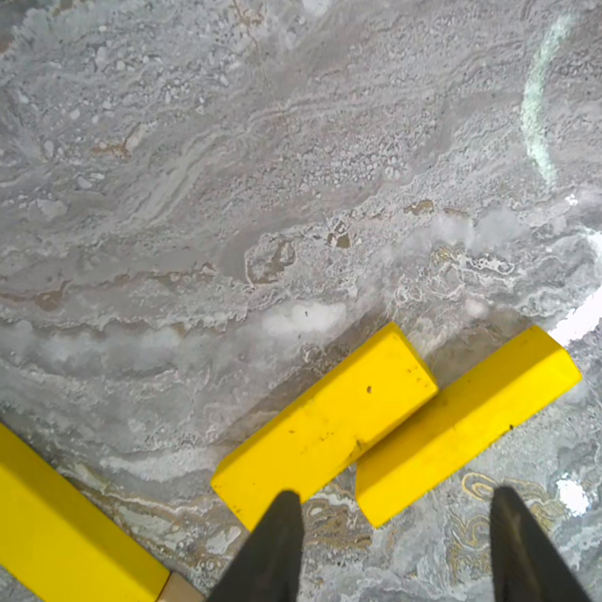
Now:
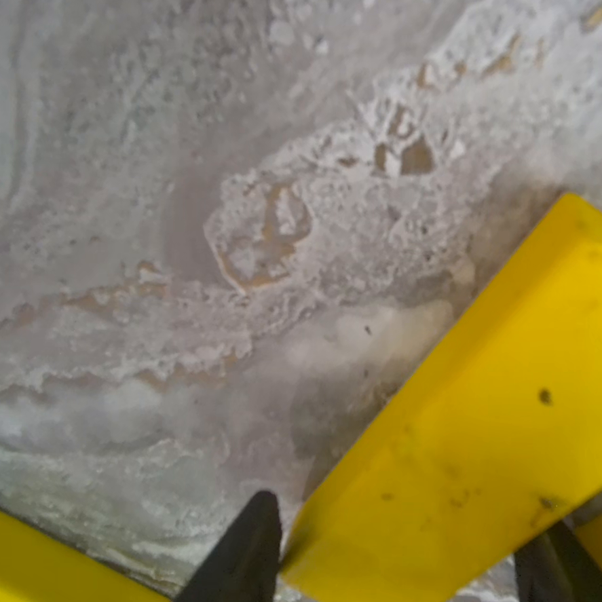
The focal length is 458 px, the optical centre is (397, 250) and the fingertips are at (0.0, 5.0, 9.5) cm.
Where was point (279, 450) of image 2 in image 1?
[238, 382]
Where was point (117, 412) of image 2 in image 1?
[146, 349]
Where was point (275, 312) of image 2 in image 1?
[264, 298]
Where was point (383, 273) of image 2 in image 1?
[319, 286]
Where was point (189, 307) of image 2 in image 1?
[221, 289]
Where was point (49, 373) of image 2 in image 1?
[114, 318]
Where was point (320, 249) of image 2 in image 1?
[295, 271]
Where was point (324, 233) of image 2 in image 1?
[299, 264]
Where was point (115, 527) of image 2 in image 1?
[95, 443]
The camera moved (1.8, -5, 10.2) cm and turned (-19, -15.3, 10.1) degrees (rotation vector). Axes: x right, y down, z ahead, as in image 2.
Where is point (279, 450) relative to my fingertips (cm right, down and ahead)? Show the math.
In image 1: (238, 382)
Lens distortion: small
Without the rotation = (238, 382) rotated by (19, 15.3, -10.1) degrees = (381, 237)
Shift in y = 237 − 450 = -213 px
Pixels from centre = 237 − 250 = -13 px
Depth = (focal length × move down − pixels from centre × move ahead) / shift = (458 × (-5) − (-13) × 10.2) / (-213) = (-2290 − (-132.6)) / (-213) = -2157.4 / (-213) = 10.1 cm
Right of the camera ≈ -2.6 cm
Down from the camera ≈ 4.1 cm
Offset = (right, down, depth) − fingertips = (-2.6, 4.1, 10.1) − (0.0, 5.0, 9.5) = (-2.6, -0.9, 0.6) cm
Between the fingers? maybe
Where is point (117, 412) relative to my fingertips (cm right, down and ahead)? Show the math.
In image 1: (146, 349)
Lens distortion: small
Without the rotation = (146, 349) rotated by (19, 15.3, -10.1) degrees = (298, 221)
Shift in y = 221 − 412 = -191 px
Pixels from centre = 221 − 250 = -29 px
Depth = (focal length × move down − pixels from centre × move ahead) / shift = (458 × (-5) − (-29) × 10.2) / (-191) = (-2290 − (-295.8)) / (-191) = -1994.2 / (-191) = 10.4 cm
Right of the camera ≈ -6.4 cm
Down from the camera ≈ 3.5 cm
Offset = (right, down, depth) − fingertips = (-6.4, 3.5, 10.4) − (0.0, 5.0, 9.5) = (-6.4, -1.5, 0.9) cm
Between the fingers? no
